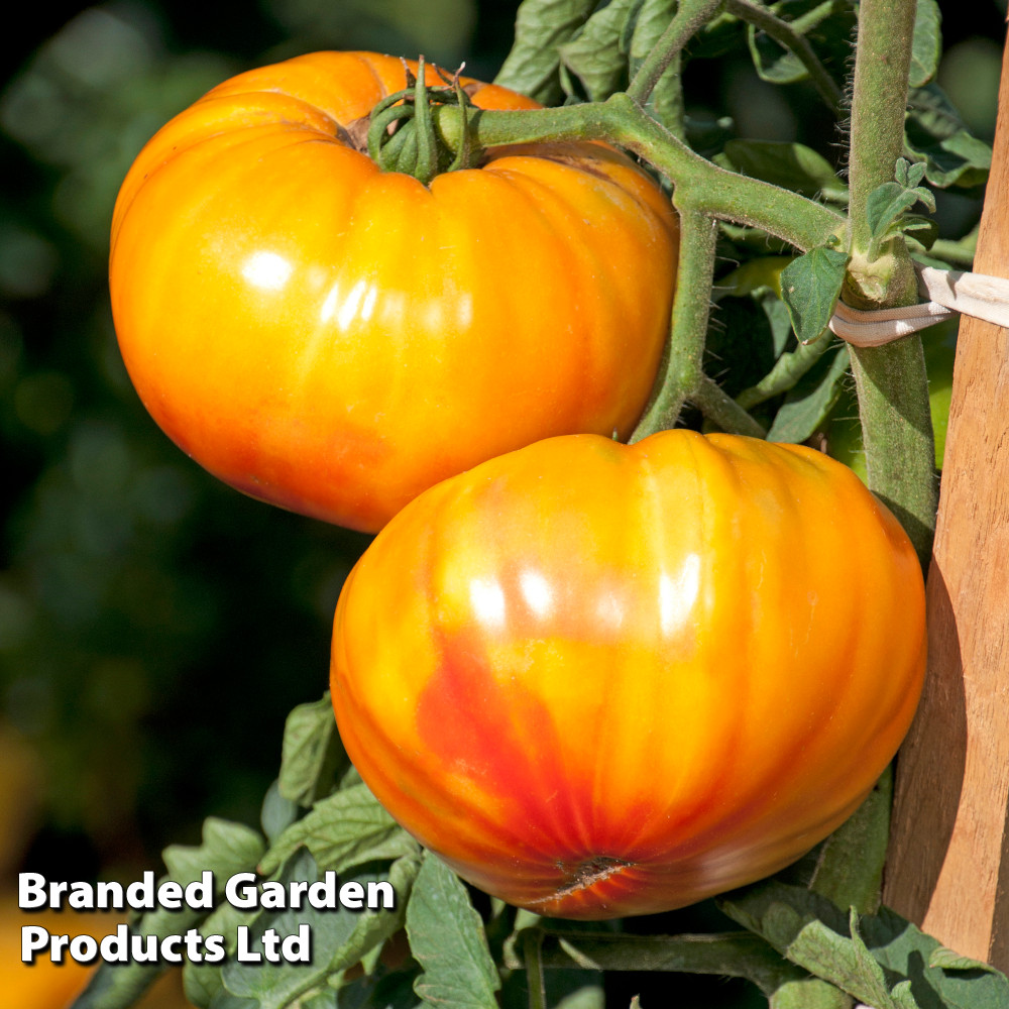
The distance between the camera and the green calyx comes out to 31 cm.
Looking at the ribbed tomato at 631,665 and the green leaf at 342,832, what sits nearer the lens is the ribbed tomato.
Looking through the camera, the spot at pixel 784,794 is about 28 cm away.
From where the picture was taken, the tomato stalk at 661,156 is about 30 cm away.
Depth comparison of the spot at pixel 647,631 and the spot at pixel 909,493: the farther is the spot at pixel 909,493.
The spot at pixel 513,371 is at a depth of 30 cm.
